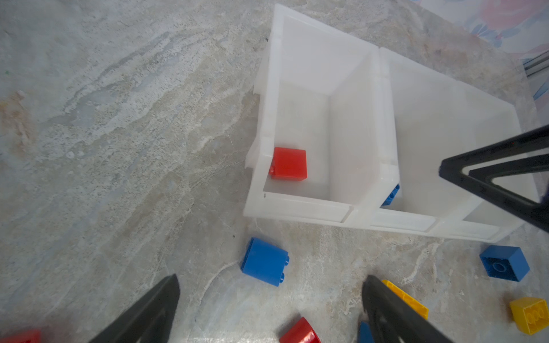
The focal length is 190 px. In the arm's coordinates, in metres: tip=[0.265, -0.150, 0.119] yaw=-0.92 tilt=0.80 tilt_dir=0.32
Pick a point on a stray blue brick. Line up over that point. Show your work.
Stray blue brick: pixel (264, 261)
Going straight down, the gripper lands at: (238, 256)
Offset right in the image ≈ 0.023 m
Offset up in the image ≈ -0.003 m
Image right, in the arm's axes = (cos(yaw), sin(yaw)) = (cos(-0.92), sin(-0.92)) = (0.606, -0.796)
Image up, in the arm's axes = (-sin(yaw), cos(yaw)) = (0.796, 0.606)
Move = offset right × image right + offset up × image up = 0.023 × (0.606, -0.796) + (-0.003) × (0.796, 0.606) = (0.012, -0.020) m
Target = tip + move = (0.265, -0.150) + (0.012, -0.020) = (0.277, -0.170) m
Length of the move = √(0.012² + (-0.020)²) = 0.023 m
Lined up already (within 0.02 m)? 0.023 ≥ 0.02, so no
